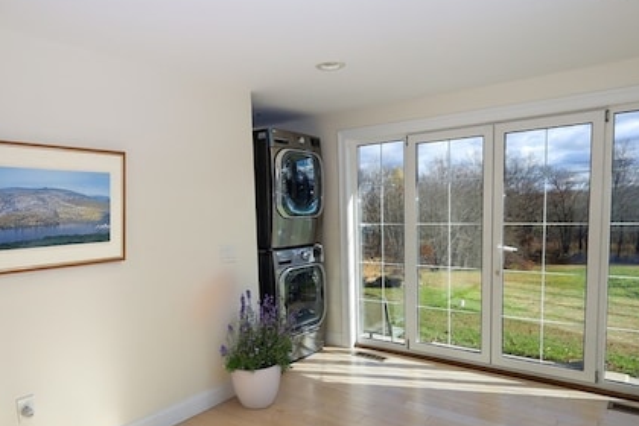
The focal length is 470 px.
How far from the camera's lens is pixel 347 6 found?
217 cm

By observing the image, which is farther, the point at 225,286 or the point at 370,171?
the point at 370,171

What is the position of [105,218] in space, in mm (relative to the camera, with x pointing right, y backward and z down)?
(-1188, -2599, 36)

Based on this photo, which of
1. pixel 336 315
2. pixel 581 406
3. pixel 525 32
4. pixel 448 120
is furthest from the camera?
pixel 336 315

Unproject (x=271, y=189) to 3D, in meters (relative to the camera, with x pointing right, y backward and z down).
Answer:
(-0.39, -3.88, -0.18)

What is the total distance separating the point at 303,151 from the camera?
4.21 metres

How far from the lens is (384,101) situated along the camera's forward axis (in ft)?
13.5

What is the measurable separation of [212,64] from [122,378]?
1.94m

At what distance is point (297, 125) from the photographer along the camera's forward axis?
4.84 m

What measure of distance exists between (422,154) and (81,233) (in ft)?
9.24

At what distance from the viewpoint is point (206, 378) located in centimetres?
320

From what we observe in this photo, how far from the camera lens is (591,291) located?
3361 millimetres

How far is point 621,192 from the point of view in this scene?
10.7 feet

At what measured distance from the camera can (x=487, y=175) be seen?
3.81 metres

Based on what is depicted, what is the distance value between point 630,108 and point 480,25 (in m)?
1.52

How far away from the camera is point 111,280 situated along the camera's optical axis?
264 centimetres

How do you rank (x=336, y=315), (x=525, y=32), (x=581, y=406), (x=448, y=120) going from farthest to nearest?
(x=336, y=315), (x=448, y=120), (x=581, y=406), (x=525, y=32)

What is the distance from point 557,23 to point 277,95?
6.53 feet

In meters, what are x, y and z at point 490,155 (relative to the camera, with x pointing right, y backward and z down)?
(1.36, -3.79, -0.44)

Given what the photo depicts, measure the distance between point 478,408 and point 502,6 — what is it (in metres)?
2.43

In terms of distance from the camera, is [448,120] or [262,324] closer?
[262,324]

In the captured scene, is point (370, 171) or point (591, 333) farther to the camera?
point (370, 171)

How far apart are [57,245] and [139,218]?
520mm
